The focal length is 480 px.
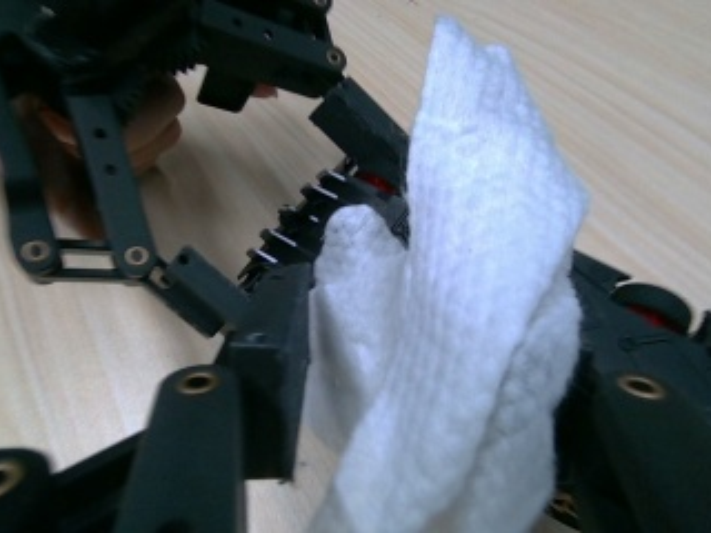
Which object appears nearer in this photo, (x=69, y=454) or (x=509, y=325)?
(x=509, y=325)

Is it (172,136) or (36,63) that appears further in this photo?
(172,136)

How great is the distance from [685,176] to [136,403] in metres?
0.221

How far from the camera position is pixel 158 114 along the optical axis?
0.551ft

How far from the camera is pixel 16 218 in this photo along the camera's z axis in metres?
0.111

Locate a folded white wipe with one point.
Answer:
(472, 276)

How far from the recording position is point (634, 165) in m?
0.199

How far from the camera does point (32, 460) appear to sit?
54 mm

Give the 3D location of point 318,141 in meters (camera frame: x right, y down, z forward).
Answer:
(-0.017, -0.058, 0.223)

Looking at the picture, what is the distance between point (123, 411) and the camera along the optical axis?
0.502 ft

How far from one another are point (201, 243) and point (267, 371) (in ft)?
0.444

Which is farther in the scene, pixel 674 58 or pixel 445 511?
pixel 674 58

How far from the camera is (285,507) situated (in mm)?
134

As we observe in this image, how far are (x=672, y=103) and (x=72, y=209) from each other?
24.6 centimetres

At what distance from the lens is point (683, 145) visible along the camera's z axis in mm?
203

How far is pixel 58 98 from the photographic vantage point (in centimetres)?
12.8

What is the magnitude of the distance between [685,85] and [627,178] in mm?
72

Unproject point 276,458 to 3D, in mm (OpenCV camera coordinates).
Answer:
(-11, 28, 70)
